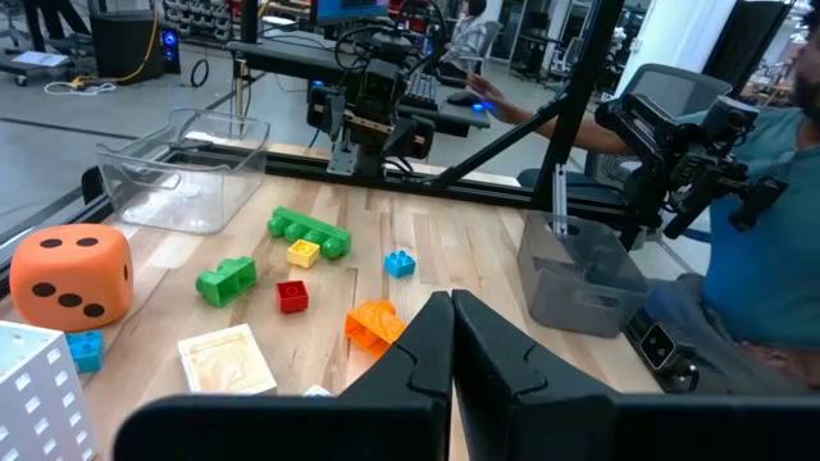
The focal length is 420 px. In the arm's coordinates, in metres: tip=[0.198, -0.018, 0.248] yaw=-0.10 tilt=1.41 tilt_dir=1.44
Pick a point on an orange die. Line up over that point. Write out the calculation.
Orange die: pixel (72, 270)
Going straight down, the gripper lands: below the picture
Error right in the picture ~ -0.295 m
Error up in the picture ~ 0.224 m
Picture right, in the arm's axes = (cos(yaw), sin(yaw)) = (cos(-0.10), sin(-0.10)) = (0.995, -0.100)
Picture up, in the arm's axes = (-sin(yaw), cos(yaw)) = (0.100, 0.995)
Move = error right * picture right + error up * picture up = -0.295 * (0.995, -0.100) + 0.224 * (0.100, 0.995) = (-0.271, 0.252) m
New position = tip + move = (0.198, -0.018) + (-0.271, 0.252) = (-0.073, 0.234) m
Distance to move = sqrt((-0.271)**2 + 0.252**2) = 0.370 m
Already lined up (within 0.02 m)? 0.370 >= 0.02, so no
